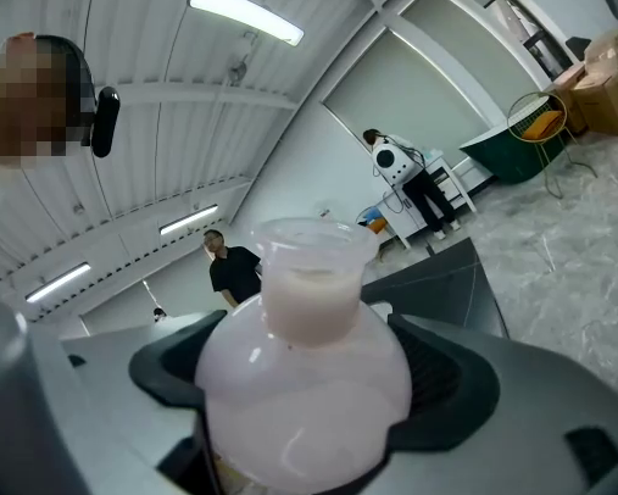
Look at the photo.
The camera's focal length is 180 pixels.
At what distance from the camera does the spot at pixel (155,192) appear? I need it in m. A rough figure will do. Around 2.16 metres.
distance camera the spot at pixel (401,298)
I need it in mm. Around 369 millimetres.
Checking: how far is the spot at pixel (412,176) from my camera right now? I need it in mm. Around 1656 millimetres.
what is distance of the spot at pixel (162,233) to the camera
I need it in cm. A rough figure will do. Around 258 centimetres.
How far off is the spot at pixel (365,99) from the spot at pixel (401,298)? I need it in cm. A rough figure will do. Around 293 centimetres.
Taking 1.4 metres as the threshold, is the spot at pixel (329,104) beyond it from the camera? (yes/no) Yes.
